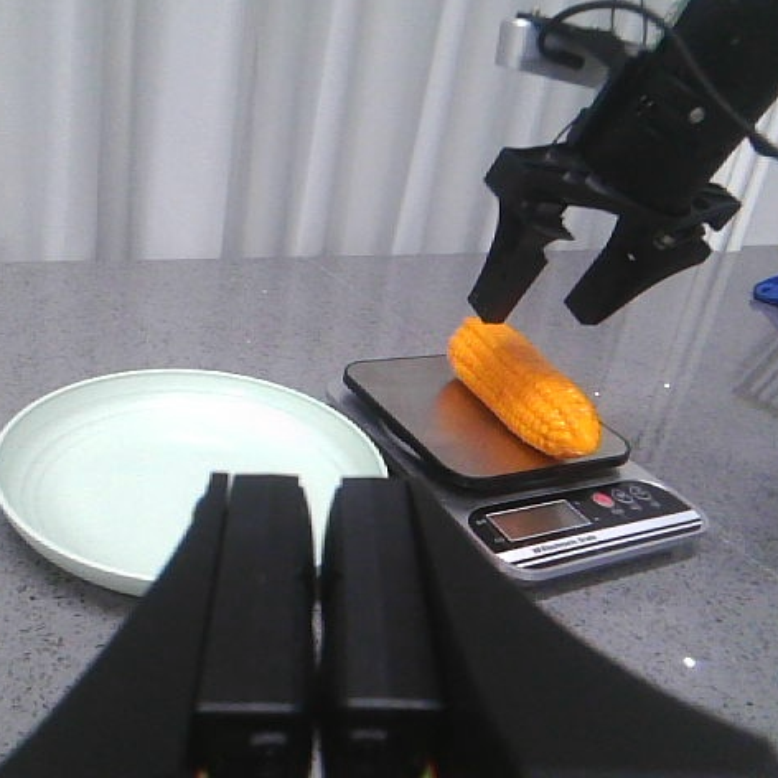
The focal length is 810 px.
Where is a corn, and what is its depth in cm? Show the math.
Pixel: (546, 411)
Endpoints: (499, 416), (550, 364)
Span in pixels = √((550 - 499)² + (416 - 364)²) = 73 px
Actual span ≈ 4.4 cm
Depth = focal length · actual span / span in pixels = 810 · 4.4 / 73 = 48.8 cm
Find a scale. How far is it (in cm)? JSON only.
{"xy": [549, 518], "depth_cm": 42.2}
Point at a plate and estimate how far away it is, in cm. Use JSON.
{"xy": [99, 468], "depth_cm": 43.4}
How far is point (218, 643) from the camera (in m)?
0.080
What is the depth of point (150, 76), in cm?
71.4
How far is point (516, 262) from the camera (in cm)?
41.0
